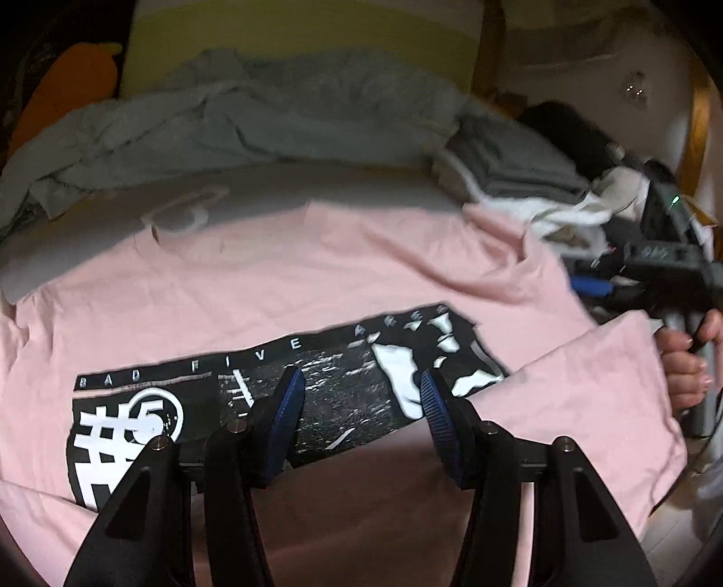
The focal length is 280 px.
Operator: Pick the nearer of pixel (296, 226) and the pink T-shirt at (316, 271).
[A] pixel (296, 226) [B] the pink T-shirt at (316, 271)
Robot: B
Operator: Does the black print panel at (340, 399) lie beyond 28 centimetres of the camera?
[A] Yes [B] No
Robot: B
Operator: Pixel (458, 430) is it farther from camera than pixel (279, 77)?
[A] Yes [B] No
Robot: B
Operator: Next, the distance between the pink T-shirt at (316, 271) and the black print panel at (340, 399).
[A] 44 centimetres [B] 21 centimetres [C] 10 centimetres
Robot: C
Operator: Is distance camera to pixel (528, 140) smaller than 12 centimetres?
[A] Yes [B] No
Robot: B
